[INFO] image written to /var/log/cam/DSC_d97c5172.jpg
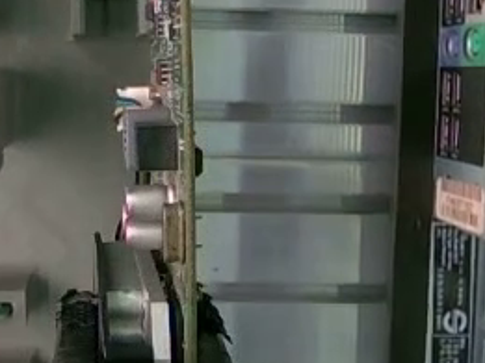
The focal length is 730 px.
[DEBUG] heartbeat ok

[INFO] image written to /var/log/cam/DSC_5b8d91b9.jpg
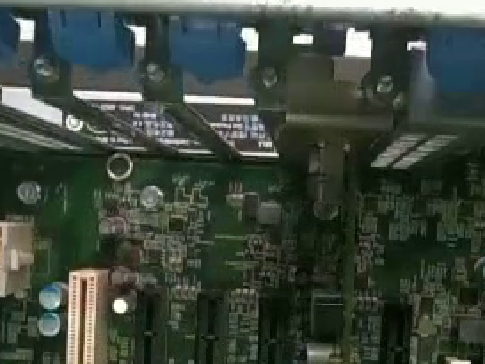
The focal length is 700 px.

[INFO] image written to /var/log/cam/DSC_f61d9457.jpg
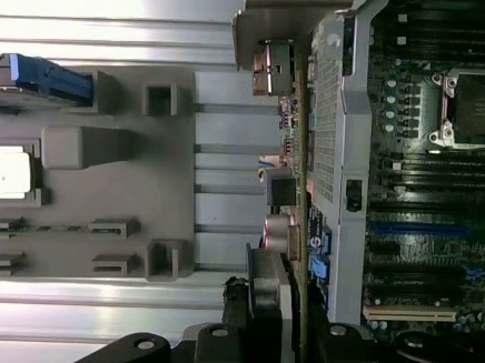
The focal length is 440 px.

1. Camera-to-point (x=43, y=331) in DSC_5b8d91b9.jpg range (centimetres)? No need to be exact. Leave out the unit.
23
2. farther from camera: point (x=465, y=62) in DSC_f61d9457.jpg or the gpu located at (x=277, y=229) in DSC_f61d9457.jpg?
point (x=465, y=62) in DSC_f61d9457.jpg
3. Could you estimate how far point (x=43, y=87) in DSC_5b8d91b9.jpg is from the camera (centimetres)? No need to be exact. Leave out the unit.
13
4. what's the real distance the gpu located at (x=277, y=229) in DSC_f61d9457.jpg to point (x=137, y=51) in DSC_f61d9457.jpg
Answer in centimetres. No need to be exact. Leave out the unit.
33
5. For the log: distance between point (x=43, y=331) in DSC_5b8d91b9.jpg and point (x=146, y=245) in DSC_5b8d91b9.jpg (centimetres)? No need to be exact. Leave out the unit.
4
